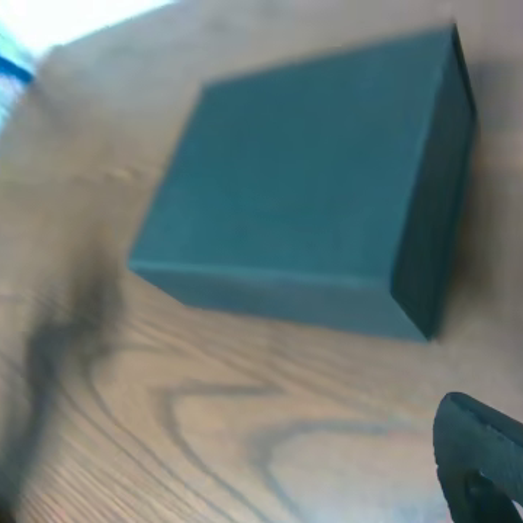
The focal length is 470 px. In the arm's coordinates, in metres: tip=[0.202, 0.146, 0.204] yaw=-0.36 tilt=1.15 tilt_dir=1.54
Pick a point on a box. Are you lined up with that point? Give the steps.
Box: pixel (299, 224)
Spot straight below the gripper: below the picture
Gap right in the picture ≈ -0.020 m
Gap up in the picture ≈ 0.146 m
Picture right, in the arm's axes = (cos(yaw), sin(yaw)) = (cos(-0.36), sin(-0.36)) = (0.936, -0.352)
Picture up, in the arm's axes = (-sin(yaw), cos(yaw)) = (0.352, 0.936)
Move = gap right × picture right + gap up × picture up = -0.020 × (0.936, -0.352) + 0.146 × (0.352, 0.936) = (0.033, 0.144) m
Goal = tip + move = (0.202, 0.146) + (0.033, 0.144) = (0.235, 0.290) m
Distance to move = √(0.033² + 0.144²) = 0.148 m
Lined up (within 0.02 m)? 0.148 ≥ 0.02, so no
